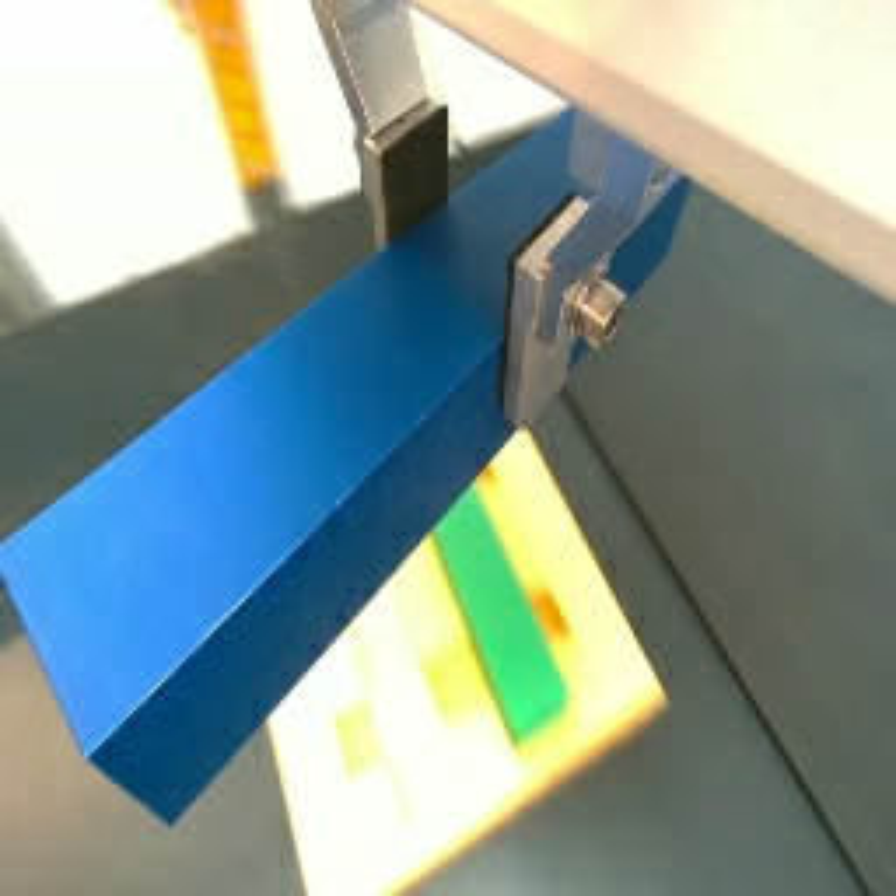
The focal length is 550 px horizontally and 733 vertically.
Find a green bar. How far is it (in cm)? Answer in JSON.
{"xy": [519, 670], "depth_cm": 32.6}
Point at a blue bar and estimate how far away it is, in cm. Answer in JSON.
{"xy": [176, 596], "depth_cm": 8.7}
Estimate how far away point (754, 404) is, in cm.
39.4
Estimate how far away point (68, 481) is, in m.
0.428
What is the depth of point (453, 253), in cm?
13.5
